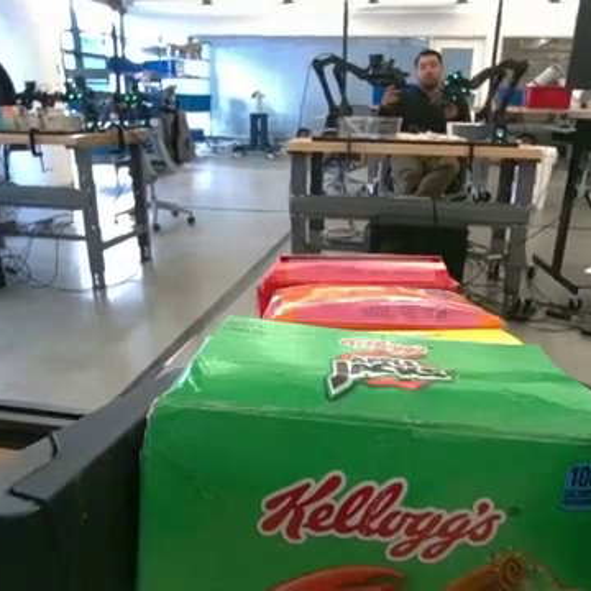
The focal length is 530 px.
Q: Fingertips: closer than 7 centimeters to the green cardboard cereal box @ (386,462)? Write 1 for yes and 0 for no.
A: 1
